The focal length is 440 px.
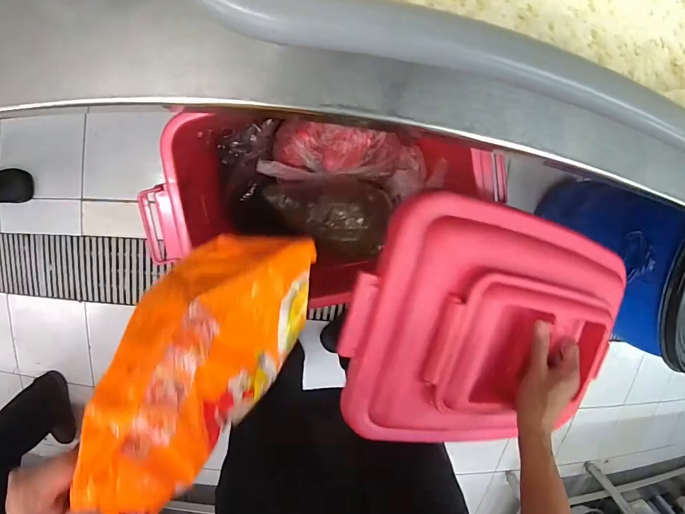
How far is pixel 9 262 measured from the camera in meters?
1.078

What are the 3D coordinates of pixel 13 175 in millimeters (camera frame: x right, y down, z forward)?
(-947, -266, 990)

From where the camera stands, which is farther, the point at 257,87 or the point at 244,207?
the point at 244,207

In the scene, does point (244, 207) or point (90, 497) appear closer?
point (90, 497)

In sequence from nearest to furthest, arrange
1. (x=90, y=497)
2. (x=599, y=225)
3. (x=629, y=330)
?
(x=90, y=497)
(x=629, y=330)
(x=599, y=225)

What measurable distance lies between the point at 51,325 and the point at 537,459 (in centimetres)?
133.6

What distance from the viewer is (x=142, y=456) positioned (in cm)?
23.9

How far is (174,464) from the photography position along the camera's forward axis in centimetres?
25.8

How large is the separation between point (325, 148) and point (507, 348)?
16.57 inches

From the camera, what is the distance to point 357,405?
500 millimetres

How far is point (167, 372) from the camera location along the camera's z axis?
266 mm

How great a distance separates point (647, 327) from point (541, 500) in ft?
1.849

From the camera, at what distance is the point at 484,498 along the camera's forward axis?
1498 millimetres

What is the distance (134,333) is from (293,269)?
0.506 ft

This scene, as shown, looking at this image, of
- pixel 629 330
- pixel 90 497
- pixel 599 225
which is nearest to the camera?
pixel 90 497

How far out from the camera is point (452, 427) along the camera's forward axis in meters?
0.513

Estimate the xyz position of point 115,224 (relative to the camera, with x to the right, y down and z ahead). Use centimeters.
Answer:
(-62.5, -10.1, 109.2)

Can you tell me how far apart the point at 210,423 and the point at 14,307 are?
1247 mm

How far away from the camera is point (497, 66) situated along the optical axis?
16.5 centimetres

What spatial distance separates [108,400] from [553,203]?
1.212m

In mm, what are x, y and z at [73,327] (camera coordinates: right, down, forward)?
(-814, 201, 1131)

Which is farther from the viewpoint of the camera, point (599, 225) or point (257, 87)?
point (599, 225)

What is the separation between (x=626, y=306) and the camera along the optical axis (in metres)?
0.796
